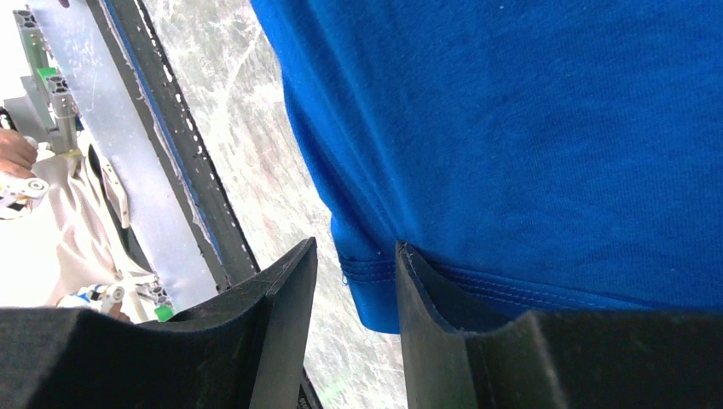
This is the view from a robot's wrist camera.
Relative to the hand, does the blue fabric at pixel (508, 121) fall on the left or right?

right

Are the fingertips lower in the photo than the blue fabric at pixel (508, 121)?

yes

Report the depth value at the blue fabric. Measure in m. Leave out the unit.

0.094

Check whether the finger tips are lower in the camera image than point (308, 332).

no

